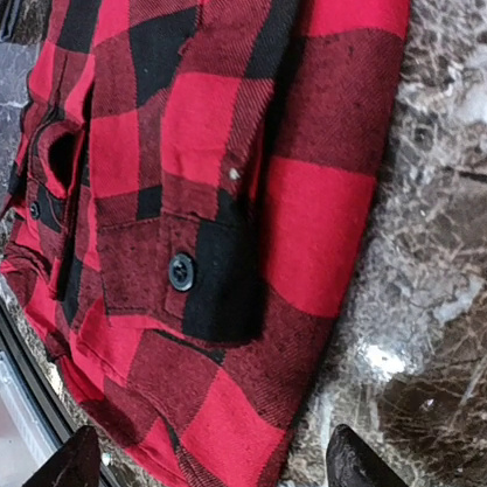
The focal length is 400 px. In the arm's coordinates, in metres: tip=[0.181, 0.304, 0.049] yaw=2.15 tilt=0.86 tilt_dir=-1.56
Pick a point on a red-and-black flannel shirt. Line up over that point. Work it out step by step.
Red-and-black flannel shirt: pixel (206, 115)
Going straight down, the gripper lands at: (279, 411)
Offset right in the picture ≈ -0.019 m
Offset up in the picture ≈ 0.090 m
Picture right, in the arm's axes = (cos(yaw), sin(yaw)) = (cos(2.15), sin(2.15)) = (-0.547, 0.837)
Picture up, in the arm's axes = (-sin(yaw), cos(yaw)) = (-0.837, -0.547)
Move = offset right × picture right + offset up × picture up = -0.019 × (-0.547, 0.837) + 0.090 × (-0.837, -0.547) = (-0.065, -0.065) m
New position = tip + move = (0.181, 0.304) + (-0.065, -0.065) = (0.116, 0.239) m
Distance to move = √((-0.065)² + (-0.065)²) = 0.092 m
Lined up already (within 0.02 m)? 0.092 ≥ 0.02, so no
